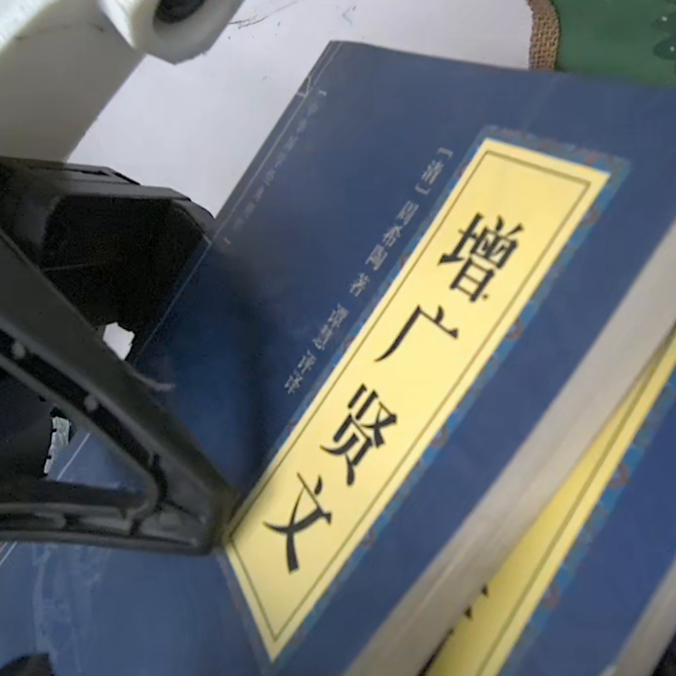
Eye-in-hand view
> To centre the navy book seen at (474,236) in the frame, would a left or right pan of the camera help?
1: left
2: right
2: right
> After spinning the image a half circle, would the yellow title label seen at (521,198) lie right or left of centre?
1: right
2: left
2: left
